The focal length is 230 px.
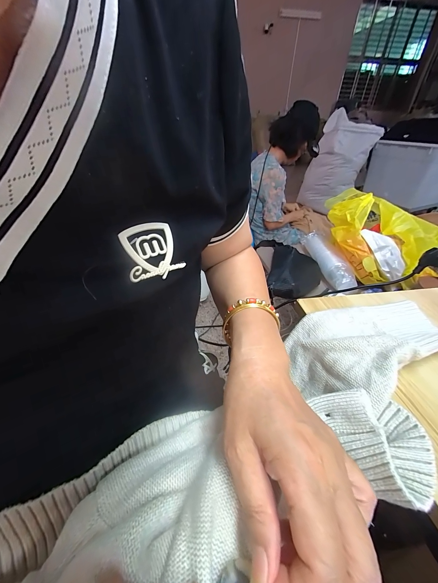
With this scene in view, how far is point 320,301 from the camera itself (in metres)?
0.332

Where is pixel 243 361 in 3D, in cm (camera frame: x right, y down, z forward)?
(1.9, 5.6, 18.5)

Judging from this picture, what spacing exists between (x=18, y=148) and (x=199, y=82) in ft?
0.360

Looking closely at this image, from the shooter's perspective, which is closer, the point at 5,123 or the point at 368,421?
the point at 5,123

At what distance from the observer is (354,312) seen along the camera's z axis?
294mm

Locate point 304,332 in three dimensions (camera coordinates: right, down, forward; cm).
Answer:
(10.7, 5.1, 29.3)

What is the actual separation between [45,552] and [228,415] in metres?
0.201

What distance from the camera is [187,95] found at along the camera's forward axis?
0.461ft

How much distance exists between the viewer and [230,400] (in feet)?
0.541

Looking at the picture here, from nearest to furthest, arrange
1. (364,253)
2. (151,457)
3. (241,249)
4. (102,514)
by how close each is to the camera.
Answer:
(102,514) < (151,457) < (241,249) < (364,253)

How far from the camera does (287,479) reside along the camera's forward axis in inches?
4.76

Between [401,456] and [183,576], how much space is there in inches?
6.46

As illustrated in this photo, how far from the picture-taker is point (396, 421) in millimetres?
192

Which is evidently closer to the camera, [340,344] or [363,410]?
[363,410]

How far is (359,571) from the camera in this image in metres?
0.108

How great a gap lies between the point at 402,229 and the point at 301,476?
66.3cm

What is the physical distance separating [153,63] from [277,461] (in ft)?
0.746

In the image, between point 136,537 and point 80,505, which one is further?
point 80,505

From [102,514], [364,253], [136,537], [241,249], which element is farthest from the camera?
[364,253]

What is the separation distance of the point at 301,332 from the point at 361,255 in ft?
1.424

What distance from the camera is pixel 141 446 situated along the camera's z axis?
0.222m

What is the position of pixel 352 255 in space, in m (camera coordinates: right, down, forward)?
(0.363, -0.098, 0.635)

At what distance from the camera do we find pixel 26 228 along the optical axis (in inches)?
4.46
